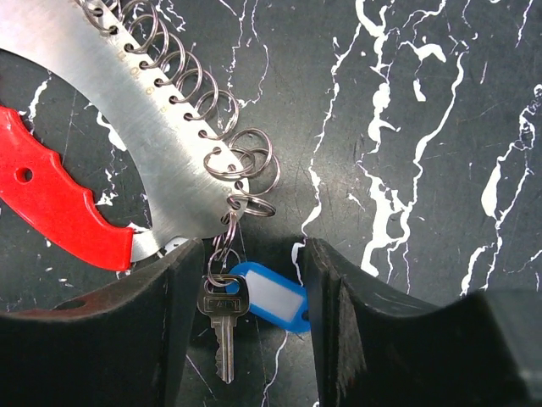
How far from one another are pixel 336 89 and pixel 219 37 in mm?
60

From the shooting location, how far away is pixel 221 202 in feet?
0.510

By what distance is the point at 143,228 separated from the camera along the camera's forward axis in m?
0.154

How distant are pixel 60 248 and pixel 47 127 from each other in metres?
0.055

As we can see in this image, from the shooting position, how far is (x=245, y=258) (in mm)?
158

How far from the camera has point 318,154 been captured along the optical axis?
16.0 cm

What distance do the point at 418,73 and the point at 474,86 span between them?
1.19 inches

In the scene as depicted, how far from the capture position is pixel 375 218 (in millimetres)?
163

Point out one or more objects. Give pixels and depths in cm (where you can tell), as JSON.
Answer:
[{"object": "key", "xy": [222, 316], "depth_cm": 15.5}, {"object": "keyring", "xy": [223, 292]}, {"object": "worktop", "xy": [423, 127], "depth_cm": 16.5}]

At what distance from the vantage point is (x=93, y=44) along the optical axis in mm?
148

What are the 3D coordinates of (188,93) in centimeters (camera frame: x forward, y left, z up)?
(15.4, 3.9, 5.2)

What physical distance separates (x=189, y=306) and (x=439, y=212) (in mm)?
127

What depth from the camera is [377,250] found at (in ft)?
0.538

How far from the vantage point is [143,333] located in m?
0.082

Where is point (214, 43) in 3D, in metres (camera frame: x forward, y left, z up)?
(0.154, 0.027, 0.076)
